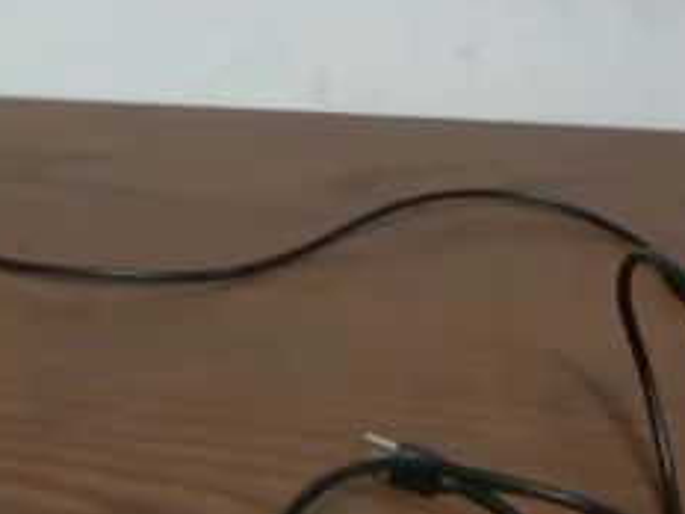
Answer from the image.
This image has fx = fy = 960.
<question>Quick one: the surface at (169, 28) or the surface at (441, 332), which is farther out from the camera?</question>
<answer>It's the surface at (169, 28).</answer>
<question>Quick one: the surface at (155, 293) or the surface at (509, 13), which is farther out from the camera?</question>
<answer>It's the surface at (509, 13).</answer>
<question>Range to the surface at (290, 299)?</question>
<answer>That's 439 millimetres.</answer>
<question>Checking: how far is the surface at (379, 314) from my camera right now?</question>
<answer>Somewhere near 431 millimetres.</answer>
<question>The surface at (293, 293) is how far from the camera?</question>
<answer>Close to 444 millimetres.</answer>
<question>If you stretched a string from the surface at (509, 13) straight to the surface at (293, 293), how long would it be?</question>
<answer>Somewhere around 248 millimetres.</answer>
